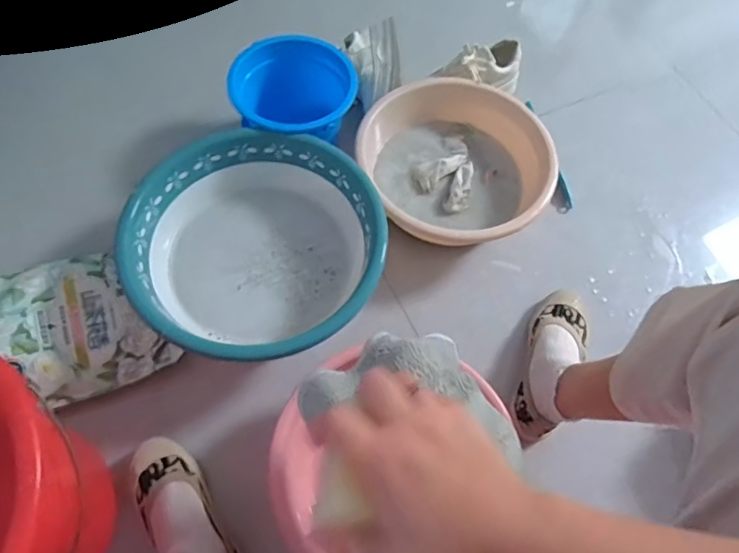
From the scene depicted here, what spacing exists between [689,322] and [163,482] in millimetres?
627

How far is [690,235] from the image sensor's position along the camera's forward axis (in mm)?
927

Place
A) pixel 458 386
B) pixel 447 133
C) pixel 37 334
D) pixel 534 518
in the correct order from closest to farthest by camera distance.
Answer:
pixel 534 518 < pixel 458 386 < pixel 37 334 < pixel 447 133

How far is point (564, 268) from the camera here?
885 mm

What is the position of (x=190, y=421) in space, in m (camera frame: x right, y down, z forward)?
(-0.269, 0.219, 0.787)

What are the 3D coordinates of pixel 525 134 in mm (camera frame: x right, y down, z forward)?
(269, -245, 899)

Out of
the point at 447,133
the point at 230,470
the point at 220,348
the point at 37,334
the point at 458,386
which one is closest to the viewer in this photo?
the point at 458,386

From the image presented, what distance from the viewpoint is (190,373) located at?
2.656 ft

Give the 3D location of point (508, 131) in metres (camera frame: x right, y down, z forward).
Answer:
(0.246, -0.255, 0.922)

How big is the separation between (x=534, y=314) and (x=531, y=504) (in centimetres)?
60.0

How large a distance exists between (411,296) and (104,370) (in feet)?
1.54

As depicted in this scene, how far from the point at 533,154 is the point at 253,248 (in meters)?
0.50

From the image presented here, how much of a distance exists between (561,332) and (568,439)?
0.544ft

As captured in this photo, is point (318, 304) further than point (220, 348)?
Yes

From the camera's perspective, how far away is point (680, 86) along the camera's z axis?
1.06m

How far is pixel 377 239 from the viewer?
759 mm

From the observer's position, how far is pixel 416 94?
98.5 centimetres

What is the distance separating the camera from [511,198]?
0.88 m

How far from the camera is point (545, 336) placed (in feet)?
2.55

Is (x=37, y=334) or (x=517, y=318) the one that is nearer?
(x=37, y=334)

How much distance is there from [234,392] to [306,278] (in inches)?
8.34

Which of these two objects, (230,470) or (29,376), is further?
(230,470)

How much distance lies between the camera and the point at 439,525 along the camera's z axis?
26.5 centimetres
